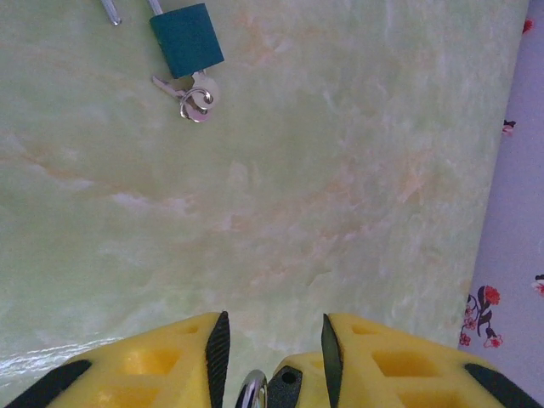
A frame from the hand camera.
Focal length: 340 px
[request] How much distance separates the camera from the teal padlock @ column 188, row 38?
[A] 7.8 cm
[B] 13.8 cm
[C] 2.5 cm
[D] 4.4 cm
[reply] B
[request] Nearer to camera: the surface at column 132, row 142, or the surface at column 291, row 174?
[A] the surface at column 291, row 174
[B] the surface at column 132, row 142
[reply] B
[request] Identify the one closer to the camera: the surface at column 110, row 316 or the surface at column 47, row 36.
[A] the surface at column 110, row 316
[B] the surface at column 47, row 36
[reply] B
